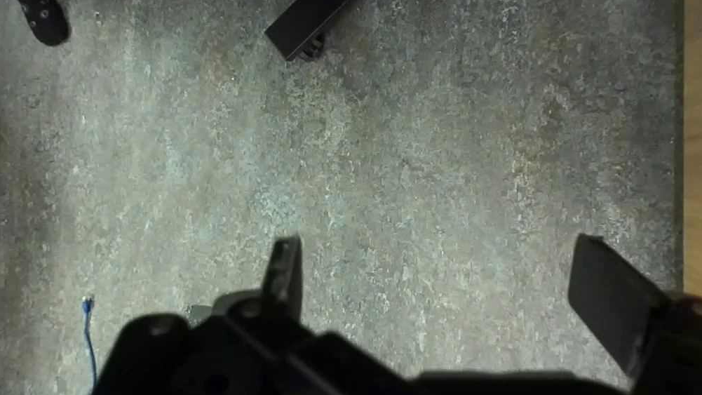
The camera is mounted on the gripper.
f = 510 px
[request] What's nearer the camera in this picture, point (125, 303) or point (599, 73)?
[reply] Should be point (599, 73).
[request] Say the depth of point (361, 50).
[reply] About 939 mm from the camera.
[request] How far away from the viewer does point (123, 231) sit?
[reply] 1110 mm from the camera.
[request] Is point (476, 75) at less than 500 mm from the camera?
[reply] No.
[request] From this vantage point, how far off is point (229, 285)?
[reply] It's roughly 1037 mm from the lens.
[request] Could you work out the distance between point (123, 231) and point (599, 73)?
[reply] It's about 975 mm.
[request] Estimate the distance from the camera to point (282, 231).
[reply] Point (282, 231) sits about 997 mm away.
